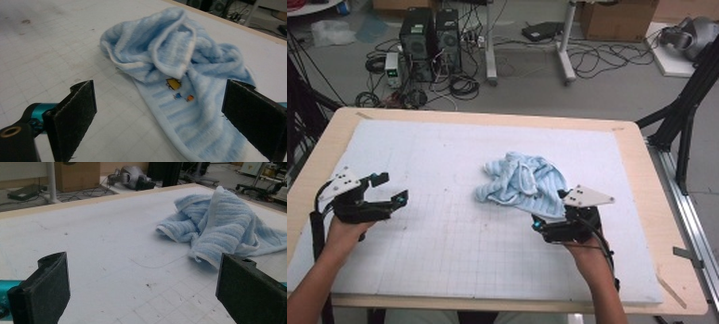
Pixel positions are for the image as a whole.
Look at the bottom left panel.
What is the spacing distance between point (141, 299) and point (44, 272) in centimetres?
15.3

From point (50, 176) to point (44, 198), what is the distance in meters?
0.307

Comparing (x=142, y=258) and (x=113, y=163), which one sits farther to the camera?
(x=113, y=163)

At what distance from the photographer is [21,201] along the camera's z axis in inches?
75.33

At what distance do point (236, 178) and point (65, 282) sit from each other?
440.4 centimetres

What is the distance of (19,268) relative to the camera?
0.220 meters

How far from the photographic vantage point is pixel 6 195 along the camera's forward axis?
1962 mm

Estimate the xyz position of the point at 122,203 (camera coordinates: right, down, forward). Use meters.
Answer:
(-0.049, -0.089, 0.454)

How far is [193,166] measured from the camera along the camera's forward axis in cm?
361.2

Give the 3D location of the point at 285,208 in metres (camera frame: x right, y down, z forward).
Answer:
(1.869, -0.448, 2.882)

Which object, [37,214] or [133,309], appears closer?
[133,309]

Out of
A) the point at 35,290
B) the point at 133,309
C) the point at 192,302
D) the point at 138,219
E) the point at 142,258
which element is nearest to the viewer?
the point at 35,290

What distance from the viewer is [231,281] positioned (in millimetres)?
94

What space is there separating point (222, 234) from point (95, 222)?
205mm

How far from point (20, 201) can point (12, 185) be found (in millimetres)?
332

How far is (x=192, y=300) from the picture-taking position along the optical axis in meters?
0.227

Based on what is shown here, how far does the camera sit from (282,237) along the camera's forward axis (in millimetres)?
398

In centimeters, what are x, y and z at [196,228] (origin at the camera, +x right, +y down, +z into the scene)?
(8.7, -2.4, 35.0)

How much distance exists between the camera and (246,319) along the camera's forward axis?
0.271 ft

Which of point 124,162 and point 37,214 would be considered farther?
point 124,162

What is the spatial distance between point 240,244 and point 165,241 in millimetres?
107

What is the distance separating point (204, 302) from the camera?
22.8 centimetres

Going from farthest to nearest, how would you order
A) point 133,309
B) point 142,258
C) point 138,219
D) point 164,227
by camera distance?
point 138,219 > point 164,227 > point 142,258 > point 133,309
